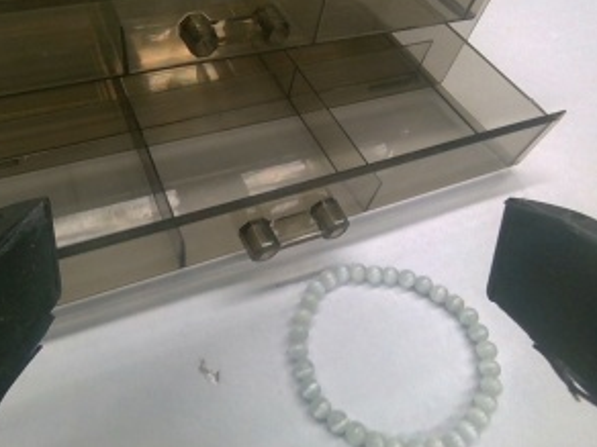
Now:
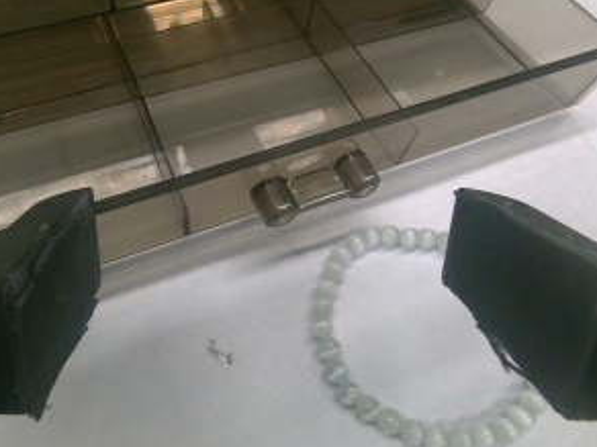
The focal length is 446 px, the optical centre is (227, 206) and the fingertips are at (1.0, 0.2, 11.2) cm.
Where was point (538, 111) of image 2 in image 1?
[486, 168]
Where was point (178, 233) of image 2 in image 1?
[175, 266]
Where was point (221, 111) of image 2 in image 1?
[214, 160]
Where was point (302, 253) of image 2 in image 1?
[282, 285]
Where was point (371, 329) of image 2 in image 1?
[340, 352]
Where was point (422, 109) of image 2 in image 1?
[385, 164]
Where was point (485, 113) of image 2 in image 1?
[440, 169]
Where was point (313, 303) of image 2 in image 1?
[291, 329]
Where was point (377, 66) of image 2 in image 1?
[347, 126]
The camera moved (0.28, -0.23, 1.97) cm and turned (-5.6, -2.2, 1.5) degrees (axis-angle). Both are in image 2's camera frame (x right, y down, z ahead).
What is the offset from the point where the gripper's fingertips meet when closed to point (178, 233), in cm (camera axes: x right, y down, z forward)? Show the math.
In image 1: (175, 266)
Lens distortion: small
Without the rotation = (175, 266) rotated by (5.6, 2.2, -1.5) degrees = (194, 223)
Disparity in x = 194 - 178 = 16 px
Pixels from centre = 194 - 227 = -33 px
Depth = (focal length * move right - pixels from centre * move ahead) / disparity = (446 * 0.28 - (-33) * 1.97) / 16 = (124.88 - (-65.01)) / 16 = 189.89 / 16 = 11.9 cm
Right of the camera = (x - centre x) * depth / focal length = (178 - 227) * 11.9 / 446 = -1.3 cm
Down from the camera = (y - centre y) * depth / focal length = (233 - 206) * 11.9 / 446 = 0.7 cm
Offset = (right, down, depth) - fingertips = (-1.3, 0.7, 11.9) - (1.0, 0.2, 11.2) = (-2.3, 0.5, 0.7) cm
Would closing now pinch that exact spot? maybe
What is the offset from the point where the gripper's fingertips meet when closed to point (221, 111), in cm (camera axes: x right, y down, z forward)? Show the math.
In image 1: (214, 160)
Lens distortion: small
Without the rotation = (214, 160) rotated by (5.6, 2.2, -1.5) degrees = (229, 116)
Disparity in x = 229 - 221 = 8 px, too small to triangulate
Depth by eye ≈ 15.6 cm
Right of the camera = (x - centre x) * depth / focal length = (221 - 227) * 15.6 / 446 = -0.2 cm
Down from the camera = (y - centre y) * depth / focal length = (111 - 206) * 15.6 / 446 = -3.3 cm
Offset = (right, down, depth) - fingertips = (-0.2, -3.3, 15.6) - (1.0, 0.2, 11.2) = (-1.2, -3.5, 4.4) cm
Would closing now pinch that exact spot? no
